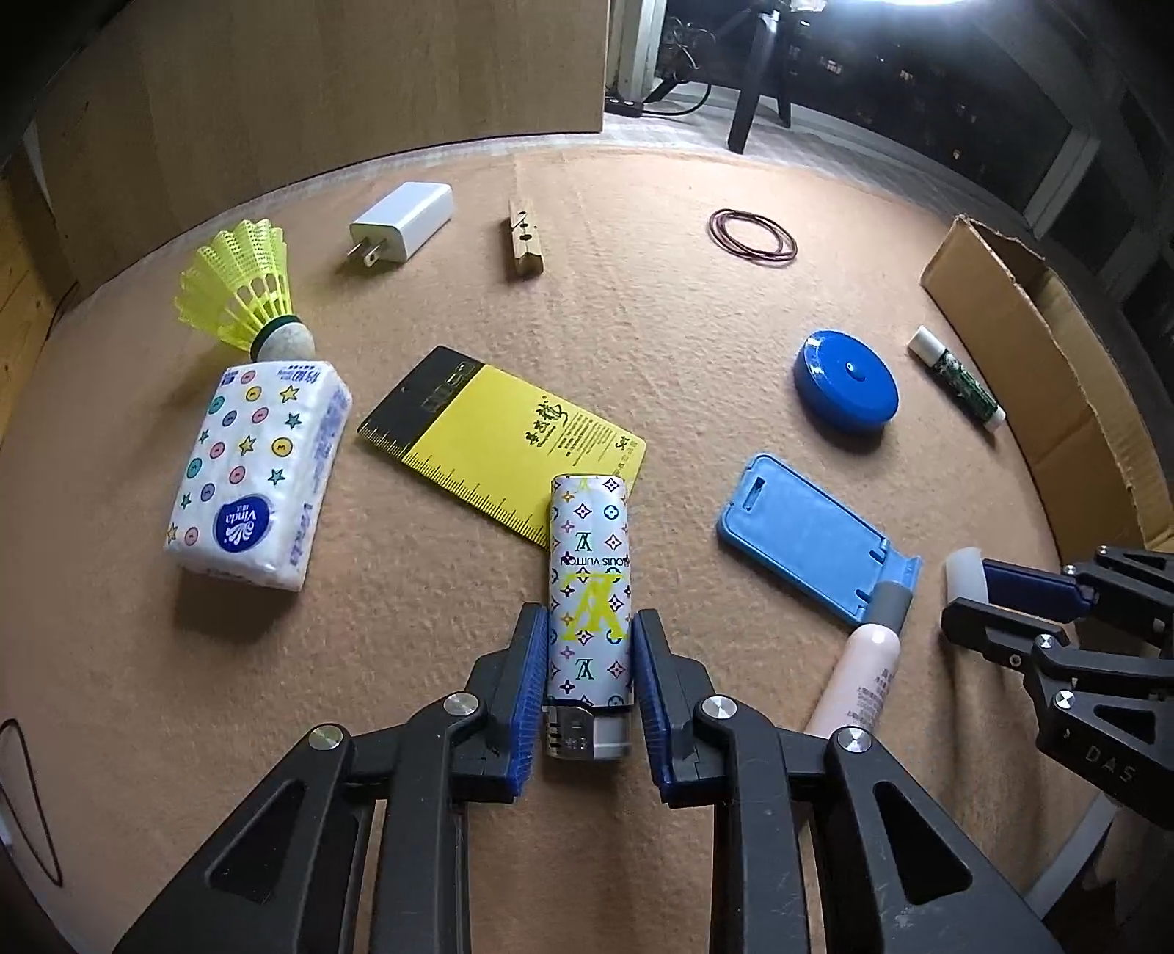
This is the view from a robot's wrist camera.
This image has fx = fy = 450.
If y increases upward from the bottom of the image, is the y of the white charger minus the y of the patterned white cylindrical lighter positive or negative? positive
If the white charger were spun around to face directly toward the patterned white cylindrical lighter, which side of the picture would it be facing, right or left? right
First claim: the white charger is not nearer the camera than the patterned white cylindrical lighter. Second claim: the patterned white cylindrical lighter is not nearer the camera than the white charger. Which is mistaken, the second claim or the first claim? the second claim
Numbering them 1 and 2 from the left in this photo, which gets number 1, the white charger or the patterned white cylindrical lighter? the white charger
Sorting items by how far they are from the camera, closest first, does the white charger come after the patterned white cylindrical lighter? yes
